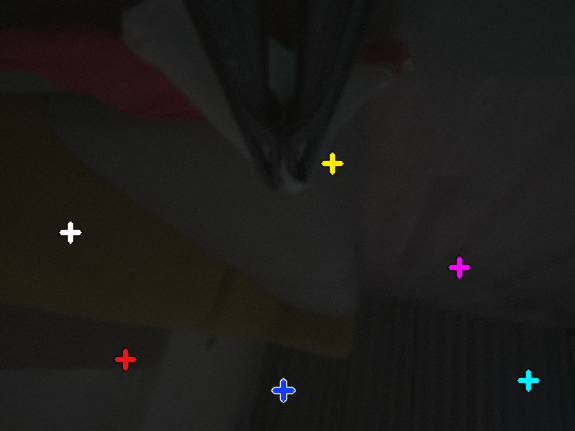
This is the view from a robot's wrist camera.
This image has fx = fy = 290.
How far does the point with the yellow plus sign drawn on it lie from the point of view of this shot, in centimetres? ~52 cm
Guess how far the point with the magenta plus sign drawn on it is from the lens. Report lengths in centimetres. ~179 cm
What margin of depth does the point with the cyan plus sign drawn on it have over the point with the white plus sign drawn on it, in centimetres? ~205 cm
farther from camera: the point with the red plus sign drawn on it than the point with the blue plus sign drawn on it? no
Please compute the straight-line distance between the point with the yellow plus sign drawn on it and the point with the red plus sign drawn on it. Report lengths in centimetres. ~137 cm
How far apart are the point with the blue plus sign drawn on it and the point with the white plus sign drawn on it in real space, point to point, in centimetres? ~309 cm
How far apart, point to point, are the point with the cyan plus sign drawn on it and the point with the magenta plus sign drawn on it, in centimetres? ~201 cm
